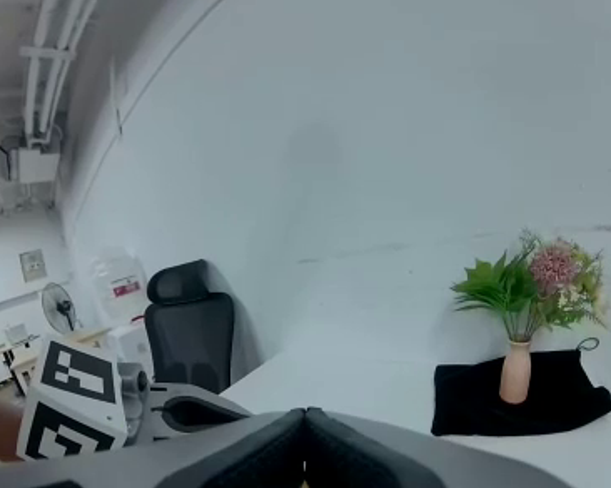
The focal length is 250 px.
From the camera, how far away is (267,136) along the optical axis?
0.764 metres

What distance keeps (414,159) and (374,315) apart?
1.292 ft

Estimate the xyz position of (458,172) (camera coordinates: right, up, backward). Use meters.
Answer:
(0.322, 0.160, -0.491)

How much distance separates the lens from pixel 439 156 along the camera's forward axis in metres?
0.509

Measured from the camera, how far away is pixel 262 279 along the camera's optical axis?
2.765 ft

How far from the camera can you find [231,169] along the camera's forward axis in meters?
0.870

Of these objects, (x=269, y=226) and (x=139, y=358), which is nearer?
(x=269, y=226)

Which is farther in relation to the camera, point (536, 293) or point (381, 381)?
point (381, 381)

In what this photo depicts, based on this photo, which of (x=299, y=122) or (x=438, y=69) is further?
(x=299, y=122)

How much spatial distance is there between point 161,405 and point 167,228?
46.55 inches

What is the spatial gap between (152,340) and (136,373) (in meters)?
1.073

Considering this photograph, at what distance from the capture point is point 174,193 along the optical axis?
1.107 metres

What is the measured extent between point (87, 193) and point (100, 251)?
1341 mm

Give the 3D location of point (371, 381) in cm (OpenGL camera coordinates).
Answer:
(16.3, -33.3, -54.4)

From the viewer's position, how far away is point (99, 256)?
132.9 cm

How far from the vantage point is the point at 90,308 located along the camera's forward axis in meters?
2.742

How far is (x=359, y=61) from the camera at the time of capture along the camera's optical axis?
22.86 inches

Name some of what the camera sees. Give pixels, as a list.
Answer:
- black cloth (545, 411)
